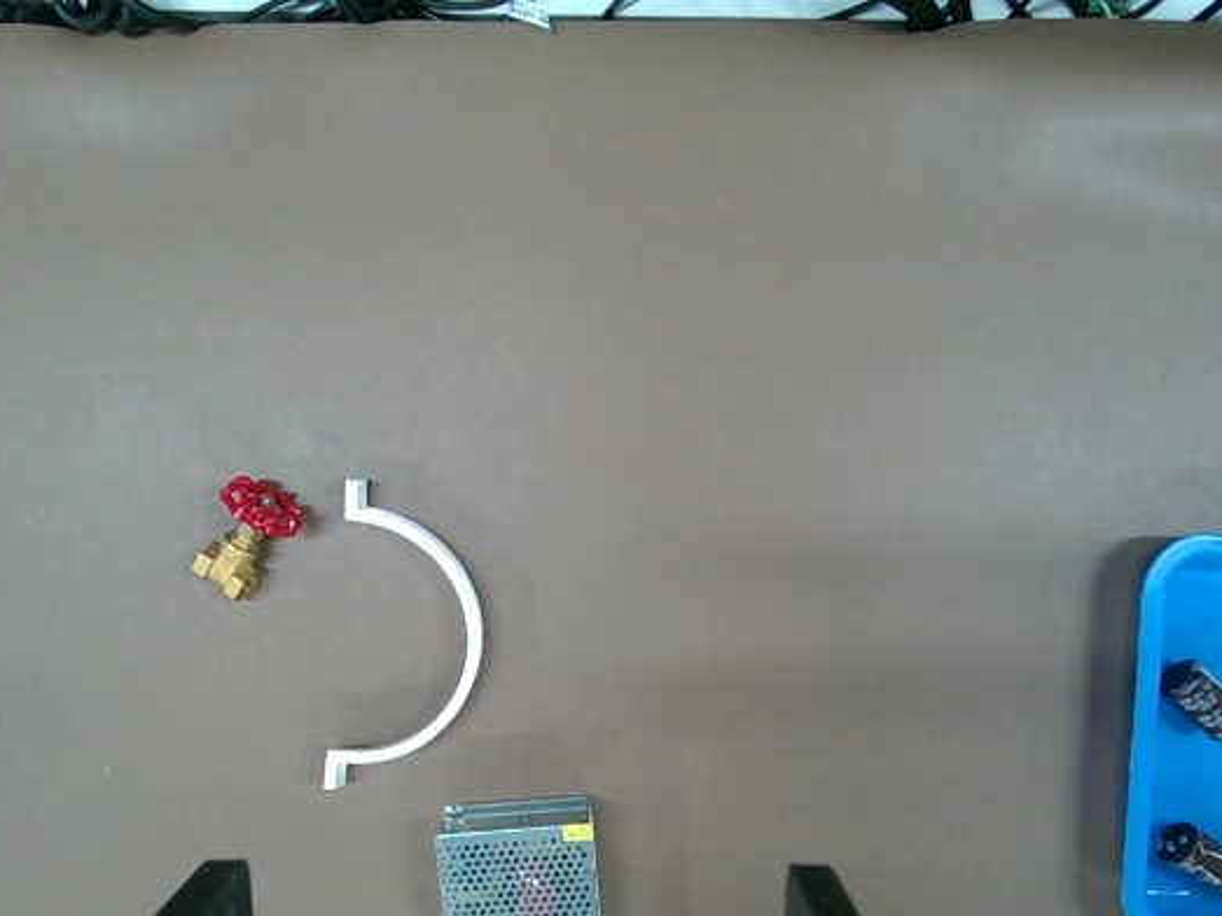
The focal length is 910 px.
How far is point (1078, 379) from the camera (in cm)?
57.4
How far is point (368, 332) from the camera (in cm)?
57.7
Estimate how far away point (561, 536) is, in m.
0.584
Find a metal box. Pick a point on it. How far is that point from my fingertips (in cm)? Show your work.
Where the fingertips would meet: at (518, 913), depth ≈ 16.4 cm
Metal box: at (519, 903), depth ≈ 56.9 cm
Forward = object depth - fingertip depth = 56.9 - 16.4 = 40.5 cm
Right of the fingertips ≈ -2.5 cm
Down from the fingertips ≈ 14.7 cm
Total distance = sqrt(forward^2 + right^2 + down^2) = sqrt(40.5^2 + (-2.5)^2 + 14.7^2) = 43.2 cm
